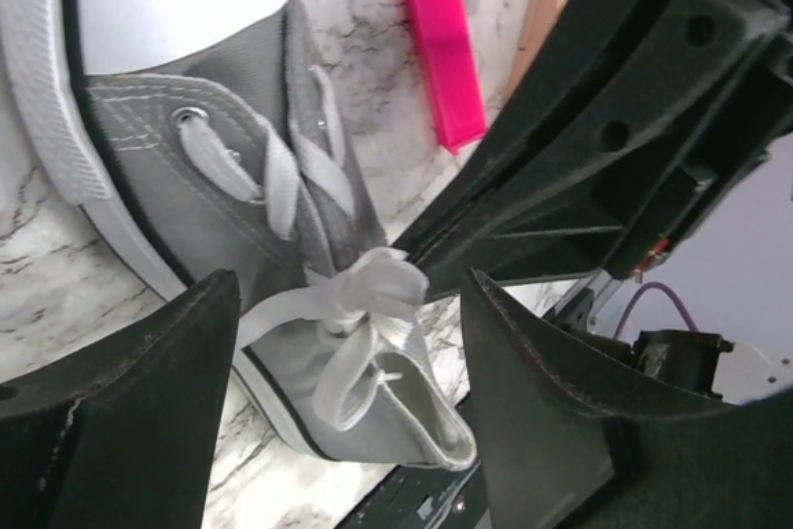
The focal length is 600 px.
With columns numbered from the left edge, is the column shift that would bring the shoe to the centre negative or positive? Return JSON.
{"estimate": "positive"}
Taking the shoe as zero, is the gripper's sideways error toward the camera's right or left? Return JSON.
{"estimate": "right"}
